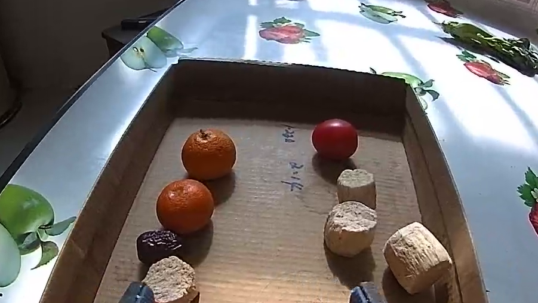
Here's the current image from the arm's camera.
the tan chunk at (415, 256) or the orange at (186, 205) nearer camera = The tan chunk.
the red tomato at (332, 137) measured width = 33 millimetres.
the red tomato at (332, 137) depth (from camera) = 247 millimetres.
